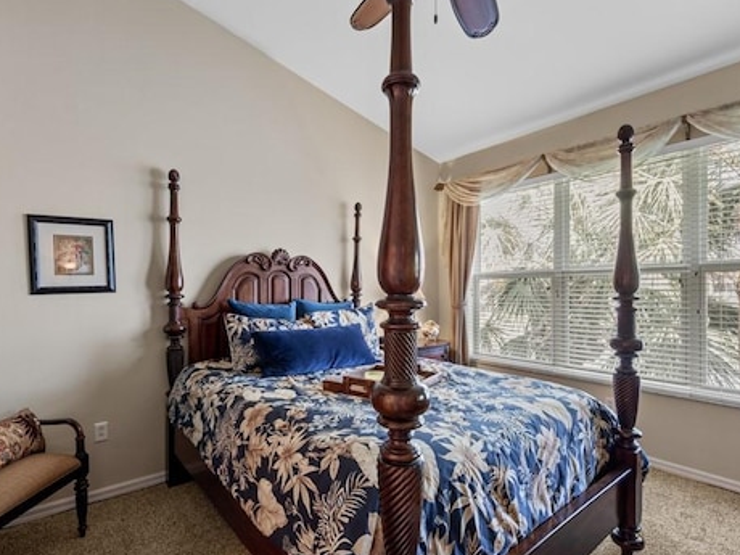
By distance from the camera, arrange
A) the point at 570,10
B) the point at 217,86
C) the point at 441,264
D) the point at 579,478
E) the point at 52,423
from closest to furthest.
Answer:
the point at 579,478
the point at 52,423
the point at 570,10
the point at 217,86
the point at 441,264

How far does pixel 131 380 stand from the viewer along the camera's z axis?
101 inches

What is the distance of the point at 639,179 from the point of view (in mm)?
3004

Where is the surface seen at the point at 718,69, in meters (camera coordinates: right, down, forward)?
(2.10, -1.25, 2.64)

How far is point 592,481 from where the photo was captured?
71.7 inches

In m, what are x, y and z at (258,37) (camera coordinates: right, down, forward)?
(-0.80, -1.69, 3.03)

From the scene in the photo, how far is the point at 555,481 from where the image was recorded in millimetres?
1587

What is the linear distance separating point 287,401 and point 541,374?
98.1 inches

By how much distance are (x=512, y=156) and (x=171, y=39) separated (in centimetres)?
276

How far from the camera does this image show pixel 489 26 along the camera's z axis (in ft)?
6.23

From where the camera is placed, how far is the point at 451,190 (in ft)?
13.5

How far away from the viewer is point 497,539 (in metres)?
1.29

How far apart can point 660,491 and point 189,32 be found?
4148 millimetres

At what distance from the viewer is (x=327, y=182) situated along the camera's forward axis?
3.52m

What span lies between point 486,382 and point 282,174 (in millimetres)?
2119

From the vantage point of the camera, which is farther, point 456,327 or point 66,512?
point 456,327

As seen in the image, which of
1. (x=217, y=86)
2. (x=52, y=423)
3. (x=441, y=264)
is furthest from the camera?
(x=441, y=264)

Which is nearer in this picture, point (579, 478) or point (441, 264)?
point (579, 478)

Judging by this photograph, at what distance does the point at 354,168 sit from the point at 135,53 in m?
1.75

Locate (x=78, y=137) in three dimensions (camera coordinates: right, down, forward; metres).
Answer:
(-1.67, -0.79, 2.40)

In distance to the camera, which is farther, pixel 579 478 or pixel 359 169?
pixel 359 169

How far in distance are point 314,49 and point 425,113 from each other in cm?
105

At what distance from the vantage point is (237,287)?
9.70ft
